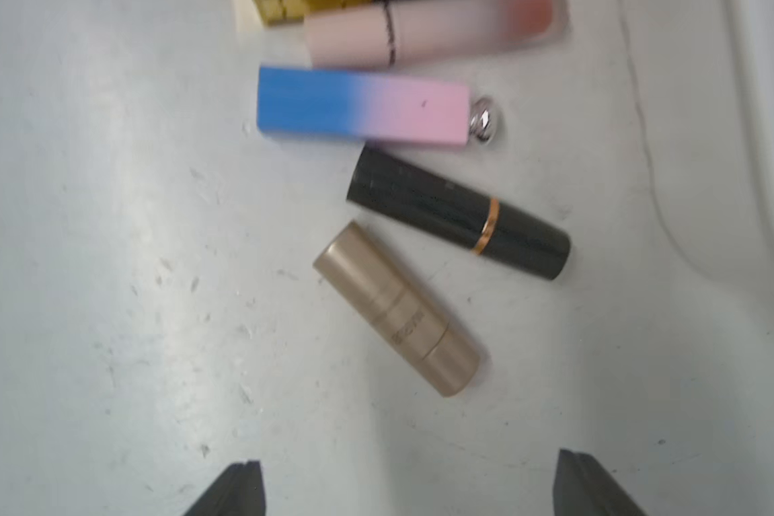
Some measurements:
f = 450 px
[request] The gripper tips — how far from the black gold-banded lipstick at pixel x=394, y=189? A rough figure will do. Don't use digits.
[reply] Eighty-five millimetres.
